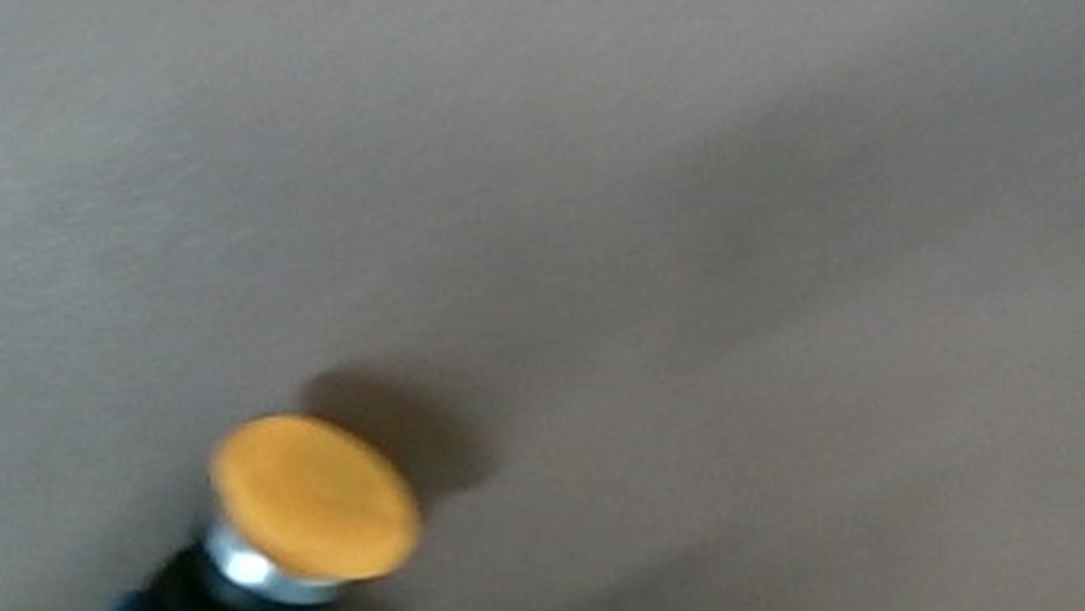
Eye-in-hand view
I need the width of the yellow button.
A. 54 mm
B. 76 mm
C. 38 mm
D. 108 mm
C. 38 mm

